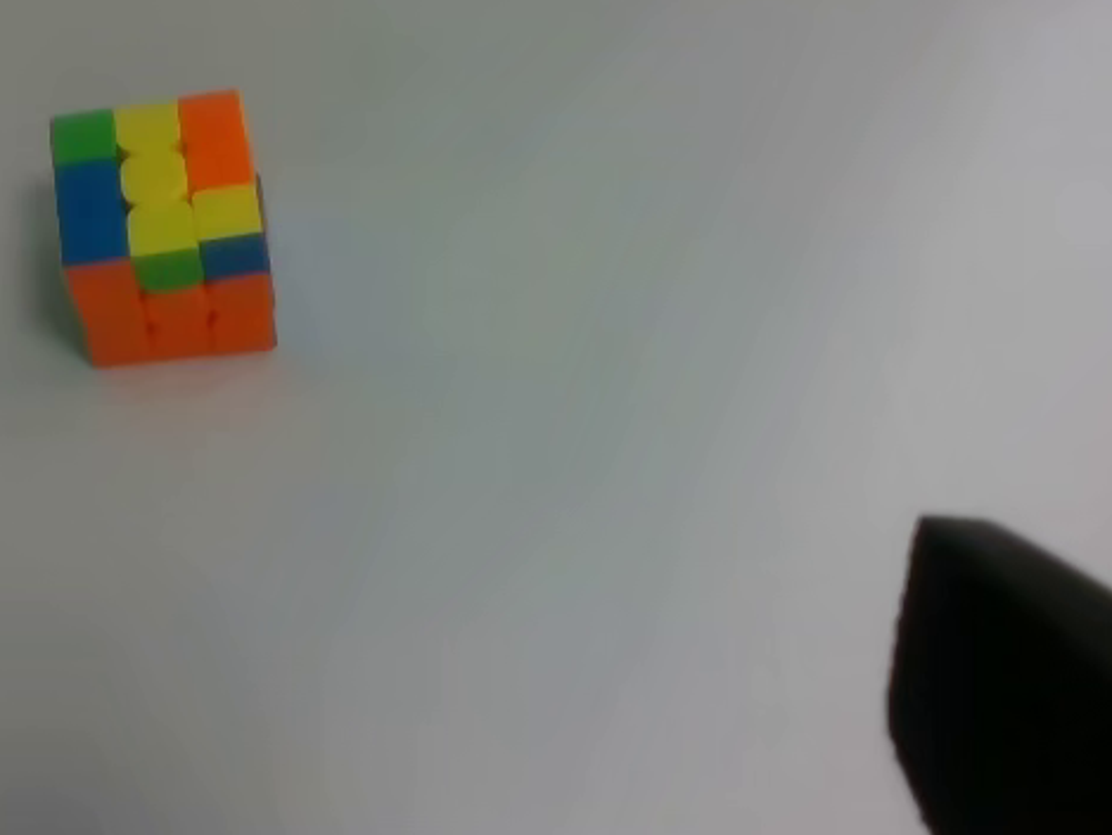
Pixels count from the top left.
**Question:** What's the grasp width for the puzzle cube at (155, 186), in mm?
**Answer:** I'd put it at 56 mm.

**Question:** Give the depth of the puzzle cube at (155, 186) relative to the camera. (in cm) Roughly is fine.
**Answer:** It's 41 cm away.

